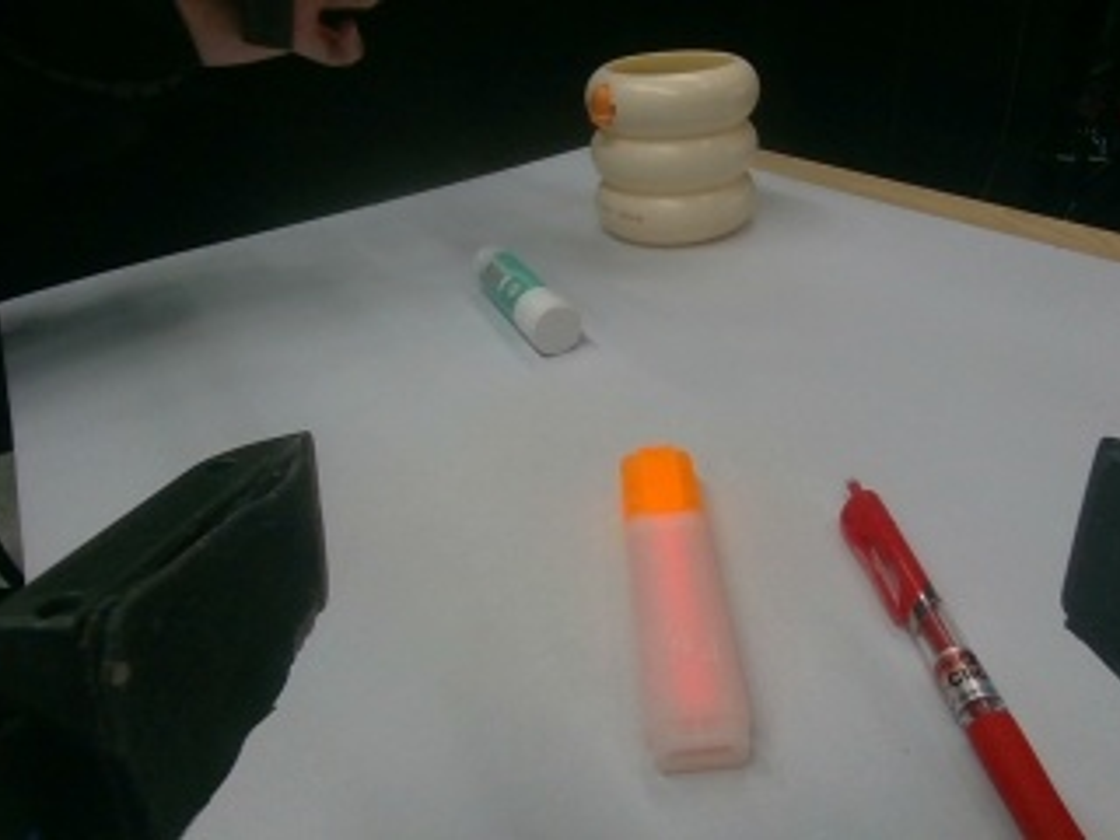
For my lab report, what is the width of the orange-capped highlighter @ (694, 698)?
2.5 centimeters.

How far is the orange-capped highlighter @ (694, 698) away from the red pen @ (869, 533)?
8.5 centimeters.

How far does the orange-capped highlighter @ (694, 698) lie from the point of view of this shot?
18.6 centimeters.

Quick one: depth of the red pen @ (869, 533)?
23.6 centimeters.

